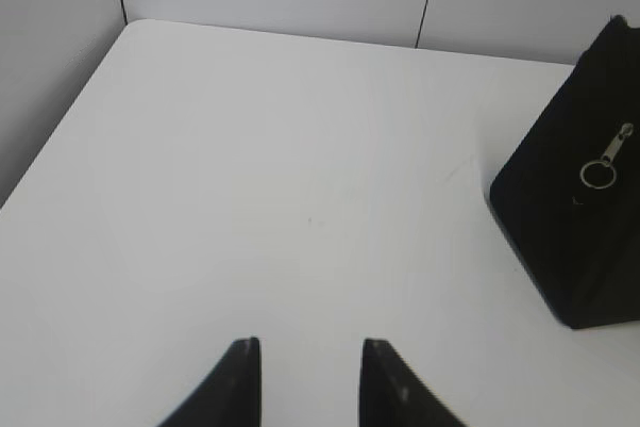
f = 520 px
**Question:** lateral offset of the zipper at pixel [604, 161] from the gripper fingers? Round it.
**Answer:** 22 cm right

